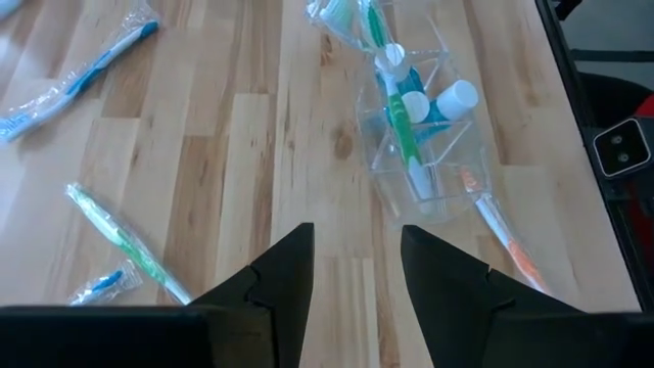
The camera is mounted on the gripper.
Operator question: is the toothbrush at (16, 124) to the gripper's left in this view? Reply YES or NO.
YES
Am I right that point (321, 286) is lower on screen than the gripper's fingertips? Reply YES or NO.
YES.
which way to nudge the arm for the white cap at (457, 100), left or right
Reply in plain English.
To bring the tool in line with the white cap at (457, 100), nudge it right.
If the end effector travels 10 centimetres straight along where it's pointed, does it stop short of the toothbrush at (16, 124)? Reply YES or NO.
YES
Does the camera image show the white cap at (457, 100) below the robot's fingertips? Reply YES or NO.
NO.
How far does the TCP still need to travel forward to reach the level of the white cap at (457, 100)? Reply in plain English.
In the gripper's forward direction, the gap from the tips to the white cap at (457, 100) measures 0.142 metres.
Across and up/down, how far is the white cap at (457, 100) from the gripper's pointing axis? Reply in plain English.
The in-plane displacement from the gripper axis to the white cap at (457, 100) amounts to 0.079 metres to the right and 0.033 metres up.
